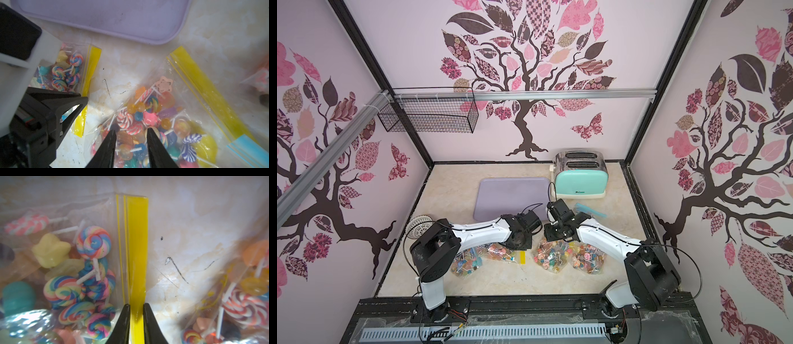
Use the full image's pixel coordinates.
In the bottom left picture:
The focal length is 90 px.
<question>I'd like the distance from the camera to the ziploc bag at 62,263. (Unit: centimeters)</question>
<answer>7.2 cm</answer>
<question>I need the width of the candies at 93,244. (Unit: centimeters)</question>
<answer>2.7 cm</answer>
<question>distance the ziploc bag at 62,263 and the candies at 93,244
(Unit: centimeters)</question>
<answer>2.7 cm</answer>
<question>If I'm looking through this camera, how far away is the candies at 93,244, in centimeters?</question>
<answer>7.4 cm</answer>
